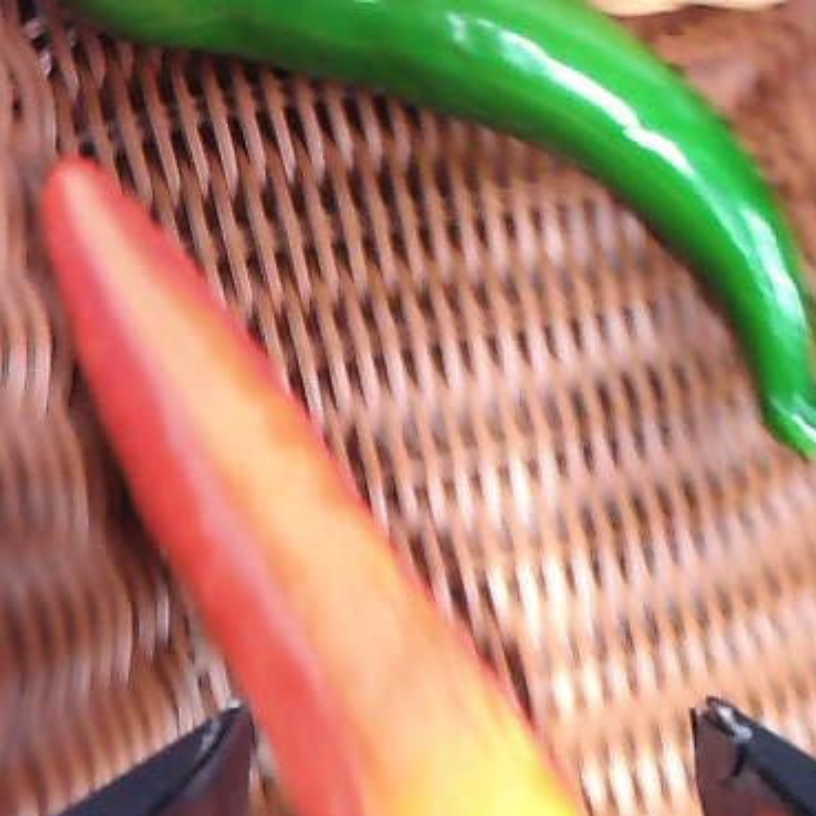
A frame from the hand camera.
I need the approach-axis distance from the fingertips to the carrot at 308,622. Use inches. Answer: About 1.3 inches.
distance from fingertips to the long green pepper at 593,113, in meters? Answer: Something like 0.118 meters.
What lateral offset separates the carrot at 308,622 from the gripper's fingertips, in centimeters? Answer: 2.7 centimeters to the left to line up with the carrot at 308,622.
